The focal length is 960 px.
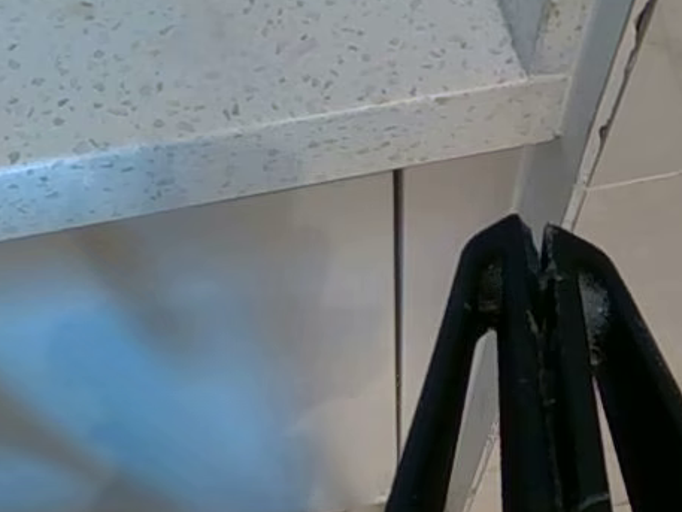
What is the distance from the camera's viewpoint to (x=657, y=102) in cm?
28.6

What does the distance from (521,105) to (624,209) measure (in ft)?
0.245

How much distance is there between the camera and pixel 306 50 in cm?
30.8

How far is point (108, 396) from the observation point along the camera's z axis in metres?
0.550

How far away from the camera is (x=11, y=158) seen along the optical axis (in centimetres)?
29.9

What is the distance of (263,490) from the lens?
0.829m

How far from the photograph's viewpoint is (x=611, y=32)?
0.259 m

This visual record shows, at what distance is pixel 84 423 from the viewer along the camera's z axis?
0.588m

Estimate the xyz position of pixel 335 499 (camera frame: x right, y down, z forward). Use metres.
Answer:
(-0.004, 0.234, 0.919)

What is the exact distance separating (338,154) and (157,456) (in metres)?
0.424

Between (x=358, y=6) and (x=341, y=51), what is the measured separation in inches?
0.72

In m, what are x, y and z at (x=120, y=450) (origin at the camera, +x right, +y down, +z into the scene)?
(-0.145, 0.130, 0.653)

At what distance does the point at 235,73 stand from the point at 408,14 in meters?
0.058

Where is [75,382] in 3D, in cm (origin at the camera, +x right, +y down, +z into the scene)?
(-13.8, 6.7, 52.0)

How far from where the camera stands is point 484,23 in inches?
12.09

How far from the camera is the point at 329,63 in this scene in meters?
0.305
